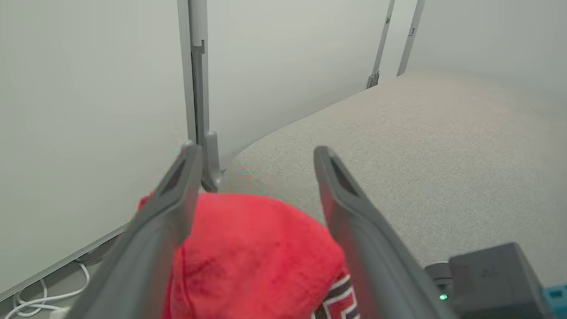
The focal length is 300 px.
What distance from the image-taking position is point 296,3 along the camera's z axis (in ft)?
2.811

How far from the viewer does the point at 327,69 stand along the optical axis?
1159 millimetres

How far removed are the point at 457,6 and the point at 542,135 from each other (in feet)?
2.286

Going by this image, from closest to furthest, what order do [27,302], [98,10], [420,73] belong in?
[98,10]
[27,302]
[420,73]

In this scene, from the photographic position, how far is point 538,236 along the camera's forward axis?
437 mm

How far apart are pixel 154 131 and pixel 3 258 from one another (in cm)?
37.8

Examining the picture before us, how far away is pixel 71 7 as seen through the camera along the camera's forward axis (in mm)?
455

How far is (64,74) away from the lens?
492mm

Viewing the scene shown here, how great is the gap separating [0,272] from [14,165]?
0.229 m

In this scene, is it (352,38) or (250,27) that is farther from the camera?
(352,38)

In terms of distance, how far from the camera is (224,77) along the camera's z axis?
0.783 m

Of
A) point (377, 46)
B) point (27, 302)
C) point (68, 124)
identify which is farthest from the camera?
point (377, 46)

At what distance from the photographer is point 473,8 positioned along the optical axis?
110.4 centimetres

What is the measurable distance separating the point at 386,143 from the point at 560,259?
30.3 cm

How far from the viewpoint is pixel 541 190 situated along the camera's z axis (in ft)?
1.713

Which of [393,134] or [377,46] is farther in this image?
[377,46]

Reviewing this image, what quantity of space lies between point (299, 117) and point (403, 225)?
30.59 inches

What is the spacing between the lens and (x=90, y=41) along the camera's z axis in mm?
502

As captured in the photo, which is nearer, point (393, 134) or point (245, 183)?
point (245, 183)

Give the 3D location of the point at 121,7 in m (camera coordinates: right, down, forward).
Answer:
(-0.303, -0.284, 0.517)

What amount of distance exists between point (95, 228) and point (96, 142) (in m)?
0.218

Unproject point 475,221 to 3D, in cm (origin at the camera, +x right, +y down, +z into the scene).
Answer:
(27.5, 8.8, 44.1)

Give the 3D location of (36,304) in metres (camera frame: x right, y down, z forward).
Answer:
(-0.534, 0.316, 0.625)
